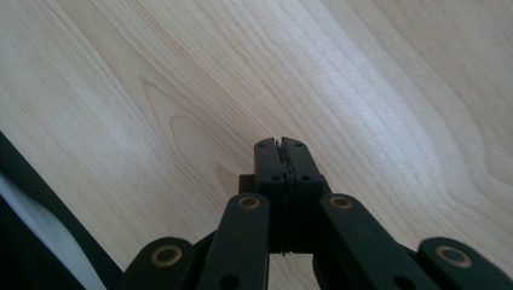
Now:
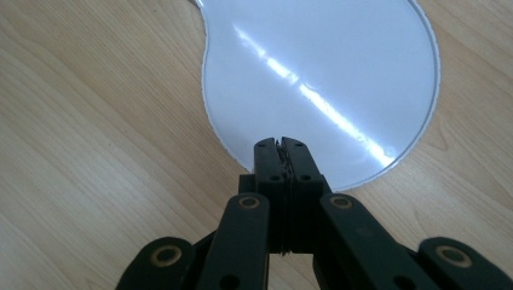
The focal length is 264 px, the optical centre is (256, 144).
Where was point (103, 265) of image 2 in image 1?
[169, 60]
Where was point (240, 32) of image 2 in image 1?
out of view
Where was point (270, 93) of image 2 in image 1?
out of view
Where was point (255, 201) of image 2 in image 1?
on the gripper
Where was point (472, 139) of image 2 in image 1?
out of view
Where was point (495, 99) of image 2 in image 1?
out of view
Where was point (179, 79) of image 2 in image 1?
out of view
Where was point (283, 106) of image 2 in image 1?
out of view
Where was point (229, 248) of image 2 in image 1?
on the gripper
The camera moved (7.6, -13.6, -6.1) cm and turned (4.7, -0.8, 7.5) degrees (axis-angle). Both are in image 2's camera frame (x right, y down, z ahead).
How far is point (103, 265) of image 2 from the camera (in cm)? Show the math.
Match in image 1: (169, 60)
Lens distortion: small
With the camera's turn undone = (169, 60) rotated by (-4.7, 0.8, -7.5) degrees = (166, 95)
Shift in y = 95 - 265 = -170 px
Pixels from centre = 95 - 144 = -49 px
Depth = (focal length * move down - pixels from centre * move ahead) / shift = (264 * (-13.6) - (-49) * (-6.1)) / (-170) = (-3590.4 - 298.9) / (-170) = -3889.3 / (-170) = 22.9 cm
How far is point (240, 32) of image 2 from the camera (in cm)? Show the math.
Match in image 1: out of view, so can't triangulate
Depth by eye: about 19.8 cm
